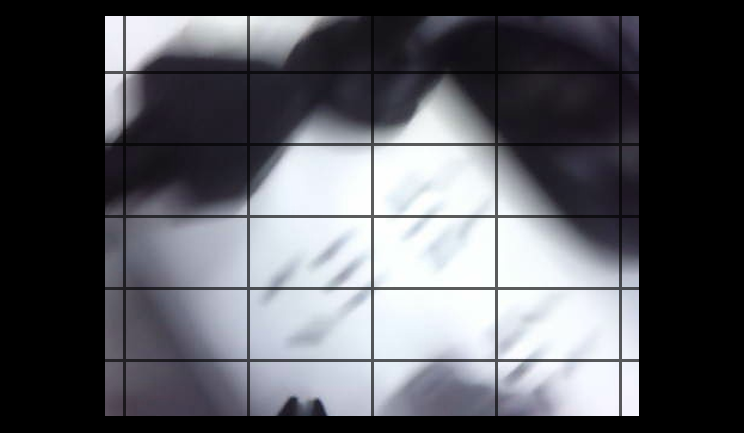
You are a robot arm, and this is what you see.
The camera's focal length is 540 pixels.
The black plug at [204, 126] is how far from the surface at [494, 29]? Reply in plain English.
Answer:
The estimated distance from the black plug at [204, 126] to the surface at [494, 29] is 11.4 cm.
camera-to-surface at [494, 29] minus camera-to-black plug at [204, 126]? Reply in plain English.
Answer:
The front-to-back separation from the black plug at [204, 126] back to the surface at [494, 29] is 7.0 cm.
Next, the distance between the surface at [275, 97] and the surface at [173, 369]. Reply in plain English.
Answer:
Measured in 3D, the distance from the surface at [275, 97] to the surface at [173, 369] is 7.0 cm.
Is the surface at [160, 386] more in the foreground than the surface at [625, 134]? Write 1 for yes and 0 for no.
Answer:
1
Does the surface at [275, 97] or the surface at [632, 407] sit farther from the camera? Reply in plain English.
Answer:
Of the pair the surface at [275, 97] and the surface at [632, 407], the one farther out is the surface at [632, 407].
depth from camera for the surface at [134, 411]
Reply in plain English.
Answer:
The image puts the surface at [134, 411] at a depth of 12.6 cm.
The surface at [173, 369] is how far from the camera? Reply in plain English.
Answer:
The surface at [173, 369] is at a depth of 13.2 cm.
